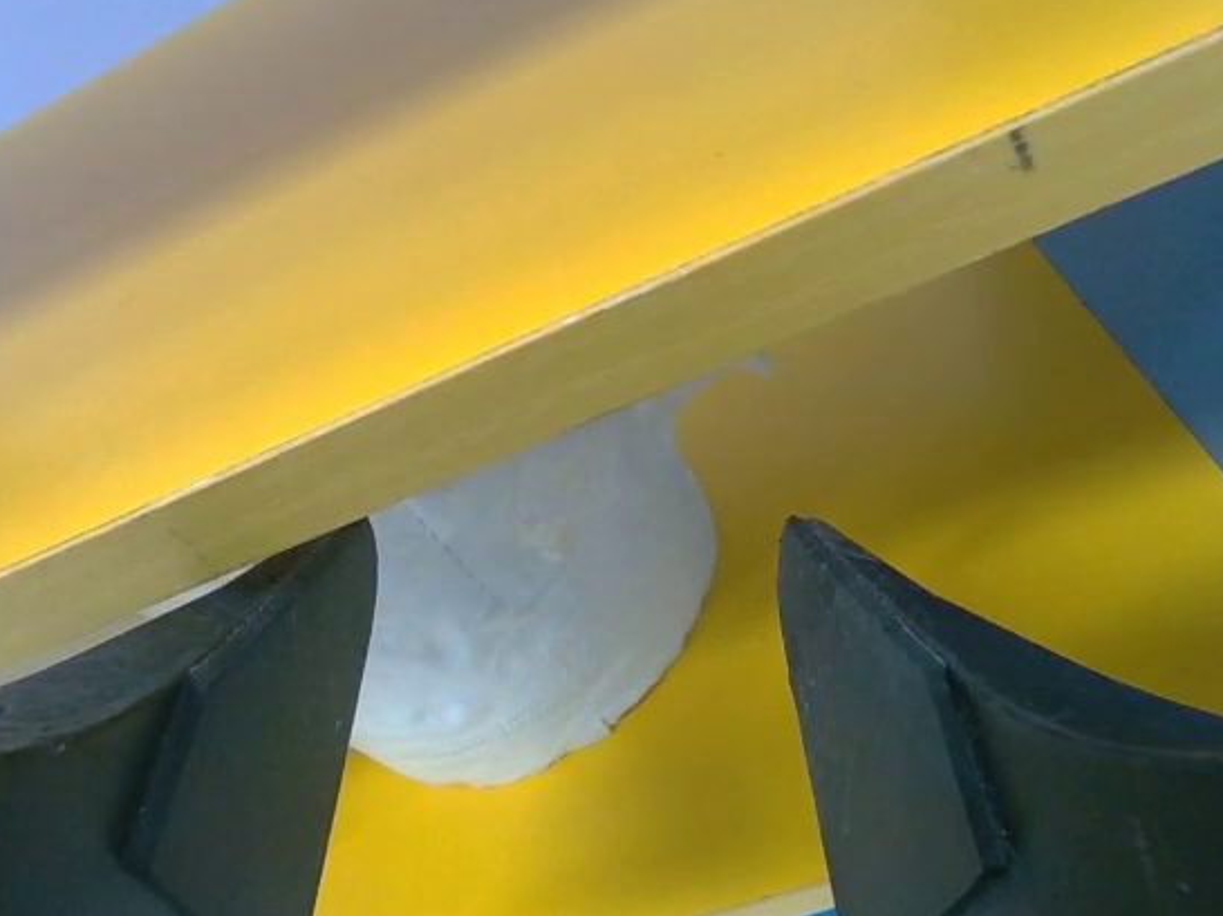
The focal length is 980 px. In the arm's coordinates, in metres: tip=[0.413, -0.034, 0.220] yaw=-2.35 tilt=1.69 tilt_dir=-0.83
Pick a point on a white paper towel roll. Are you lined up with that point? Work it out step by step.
White paper towel roll: pixel (545, 561)
Spot straight below the gripper: (575, 534)
Error right in the image ~ -0.017 m
Error up in the image ~ 0.016 m, ignoring height (the point only appears below the landing spot because of the viewpoint)
Image right, in the arm's axes = (cos(yaw), sin(yaw)) = (cos(-2.35), sin(-2.35)) = (-0.703, -0.711)
Image up, in the arm's axes = (-sin(yaw), cos(yaw)) = (0.711, -0.703)
Move = error right * image right + error up * image up = -0.017 * (-0.703, -0.711) + 0.016 * (0.711, -0.703) = (0.023, 0.001) m
Goal = tip + move = (0.413, -0.034) + (0.023, 0.001) = (0.436, -0.033) m
Distance to move = sqrt(0.023**2 + 0.001**2) = 0.023 m
Lined up (within 0.02 m)? 0.023 >= 0.02, so no
